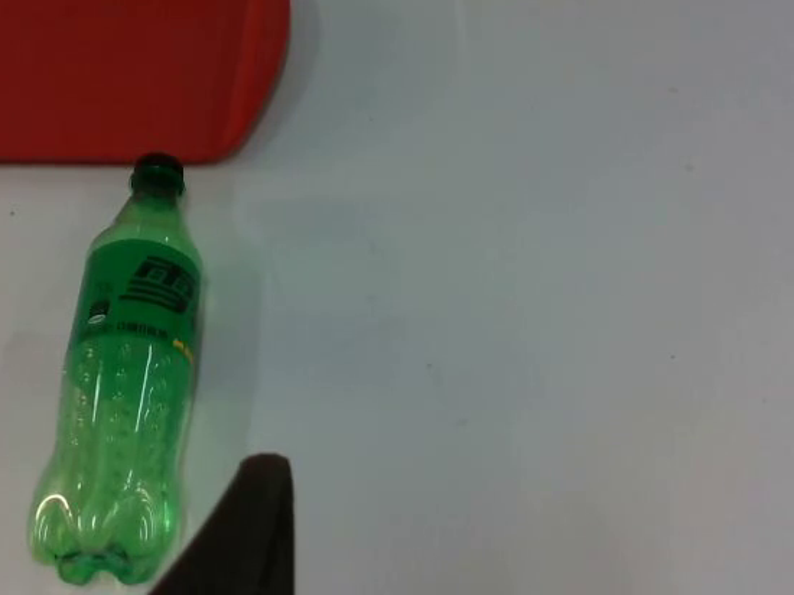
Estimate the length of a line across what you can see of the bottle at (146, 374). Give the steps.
Physical size ≈ 6.0 cm
Endpoints: (66, 357), (192, 385)
Size in the image = √((192 − 66)² + (385 − 357)²) = 129 px
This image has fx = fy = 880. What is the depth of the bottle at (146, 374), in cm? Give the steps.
Distance = focal length × physical size / size in the image = 880 × 6.0 / 129 = 40.9 cm
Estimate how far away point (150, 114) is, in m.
0.60
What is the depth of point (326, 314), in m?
0.49
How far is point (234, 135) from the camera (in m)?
0.58
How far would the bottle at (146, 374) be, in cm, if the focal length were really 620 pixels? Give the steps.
Distance = focal length × physical size / size in the image = 620 × 6.0 / 129 = 28.8 cm
